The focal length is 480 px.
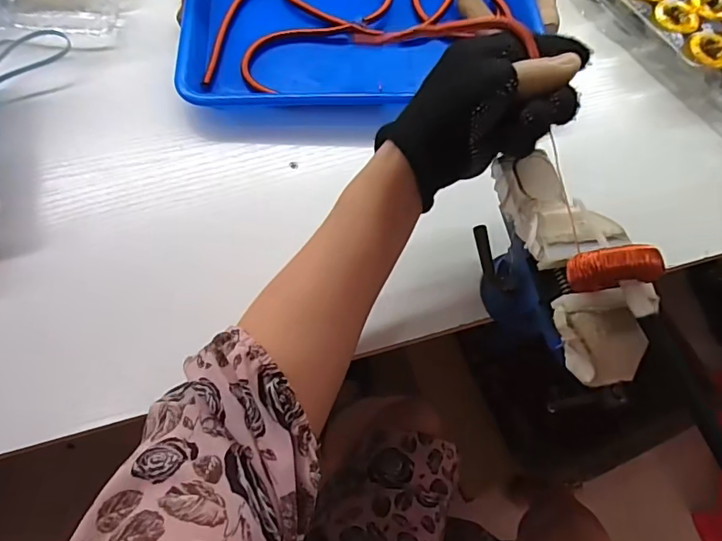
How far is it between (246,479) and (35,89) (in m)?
0.385

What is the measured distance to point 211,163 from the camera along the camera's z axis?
0.395 meters

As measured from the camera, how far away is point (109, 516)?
213 millimetres

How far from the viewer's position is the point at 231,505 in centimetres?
21.2

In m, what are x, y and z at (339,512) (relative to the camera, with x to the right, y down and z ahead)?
(-0.026, 0.255, 0.518)

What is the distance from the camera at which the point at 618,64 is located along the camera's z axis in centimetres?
49.6

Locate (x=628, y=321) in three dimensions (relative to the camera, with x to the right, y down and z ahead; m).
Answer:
(0.143, 0.027, 0.277)

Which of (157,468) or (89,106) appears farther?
(89,106)

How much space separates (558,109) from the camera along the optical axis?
0.981ft

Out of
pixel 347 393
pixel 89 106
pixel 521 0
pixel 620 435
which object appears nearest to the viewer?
pixel 89 106

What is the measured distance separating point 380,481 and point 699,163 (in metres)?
0.444

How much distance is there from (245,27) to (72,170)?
21.1cm

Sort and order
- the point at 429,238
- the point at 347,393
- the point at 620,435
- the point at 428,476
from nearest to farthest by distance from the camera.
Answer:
1. the point at 429,238
2. the point at 428,476
3. the point at 620,435
4. the point at 347,393

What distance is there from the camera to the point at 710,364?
4.021 ft

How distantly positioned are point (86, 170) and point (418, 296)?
0.960 ft

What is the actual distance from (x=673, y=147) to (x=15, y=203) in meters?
0.573

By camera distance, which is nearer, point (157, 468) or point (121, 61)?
point (157, 468)

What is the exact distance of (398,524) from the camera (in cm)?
51.1

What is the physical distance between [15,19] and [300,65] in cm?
28.7

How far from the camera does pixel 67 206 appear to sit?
0.368 metres

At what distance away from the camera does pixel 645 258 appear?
0.261 m

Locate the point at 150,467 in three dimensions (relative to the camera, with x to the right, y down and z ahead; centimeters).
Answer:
(-9.8, 9.1, 21.8)

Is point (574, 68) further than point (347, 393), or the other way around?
point (347, 393)
